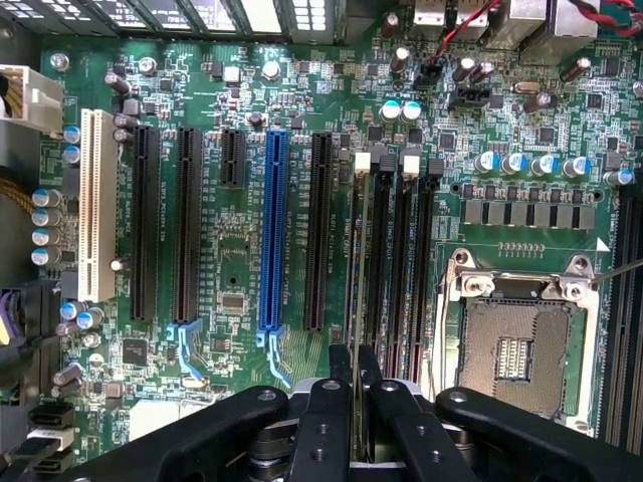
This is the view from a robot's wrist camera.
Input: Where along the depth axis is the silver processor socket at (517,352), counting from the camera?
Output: Roughly 18.6 cm.
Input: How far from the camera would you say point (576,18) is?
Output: Roughly 15.1 cm.
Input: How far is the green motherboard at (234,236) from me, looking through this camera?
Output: Roughly 18.9 cm.
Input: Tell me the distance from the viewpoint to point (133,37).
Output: Roughly 18.5 cm.
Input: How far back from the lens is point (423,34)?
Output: Roughly 17.5 cm.
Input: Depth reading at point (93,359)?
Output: Roughly 19.3 cm.
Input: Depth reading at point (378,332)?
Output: Roughly 18.6 cm.
